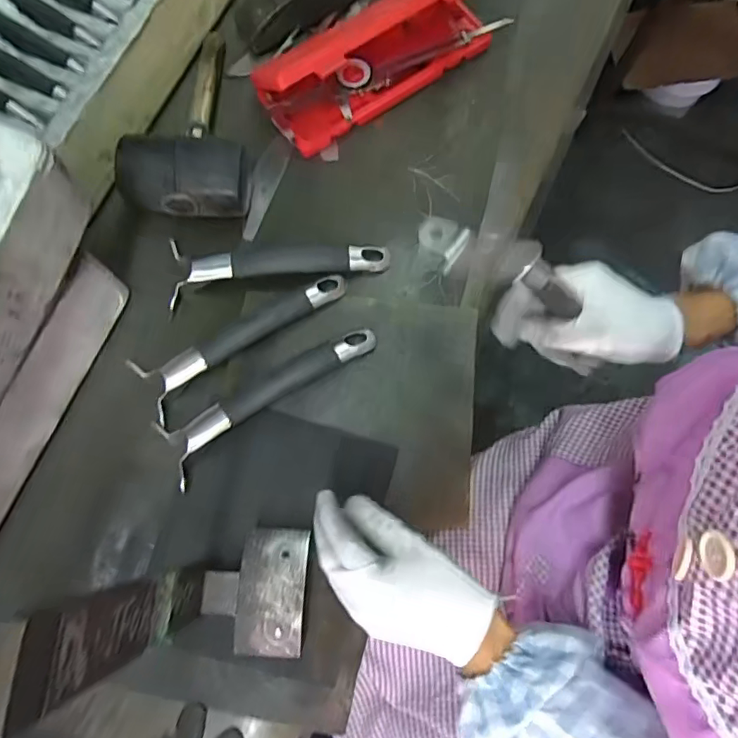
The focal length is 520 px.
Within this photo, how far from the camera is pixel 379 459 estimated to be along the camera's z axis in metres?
0.48

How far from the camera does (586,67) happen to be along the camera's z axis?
1.986 feet

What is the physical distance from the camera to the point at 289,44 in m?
0.57

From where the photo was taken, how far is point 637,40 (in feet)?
4.28

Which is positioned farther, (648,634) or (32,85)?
(32,85)

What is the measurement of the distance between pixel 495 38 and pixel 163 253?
1.415ft

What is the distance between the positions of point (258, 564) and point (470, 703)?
17.8 cm

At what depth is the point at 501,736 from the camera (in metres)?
0.30

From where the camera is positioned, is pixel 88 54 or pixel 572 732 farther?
pixel 88 54

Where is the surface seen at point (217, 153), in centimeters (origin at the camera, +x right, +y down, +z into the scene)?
(-14.2, -20.1, 49.0)

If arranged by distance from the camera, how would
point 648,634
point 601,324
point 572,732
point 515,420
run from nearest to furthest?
point 648,634 → point 572,732 → point 601,324 → point 515,420

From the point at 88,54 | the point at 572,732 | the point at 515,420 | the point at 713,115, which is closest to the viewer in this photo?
the point at 572,732

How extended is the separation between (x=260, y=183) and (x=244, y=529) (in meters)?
0.35

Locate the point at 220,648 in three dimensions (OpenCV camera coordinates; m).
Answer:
(-0.123, 0.232, 0.433)

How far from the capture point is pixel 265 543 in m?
0.41

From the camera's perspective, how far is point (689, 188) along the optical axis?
1.51m

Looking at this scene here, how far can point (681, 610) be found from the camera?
23.8 centimetres

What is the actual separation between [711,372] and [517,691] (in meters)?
0.22

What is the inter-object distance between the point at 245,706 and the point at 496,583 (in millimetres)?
236

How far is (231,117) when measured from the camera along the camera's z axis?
1.876 ft

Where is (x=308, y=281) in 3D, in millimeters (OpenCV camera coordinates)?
(-59, -85, 510)

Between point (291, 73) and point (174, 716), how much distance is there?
1.871 ft

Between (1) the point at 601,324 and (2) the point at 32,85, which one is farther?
(2) the point at 32,85
